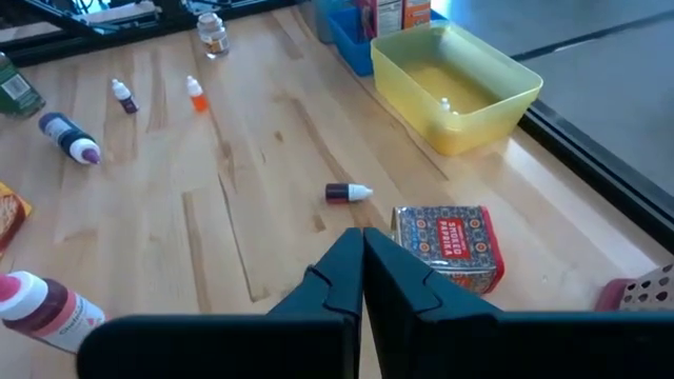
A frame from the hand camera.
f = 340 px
Measured from the camera, the point at column 92, row 31 is 23.2 inches away.
The point at column 592, row 33 appears at a camera distance of 80.7 inches.
In this photo, of the point at column 21, row 135 and the point at column 24, row 247, the one closer to the camera is the point at column 24, row 247.
As far as I can tell, the point at column 655, row 79 is 68.6 inches from the camera.
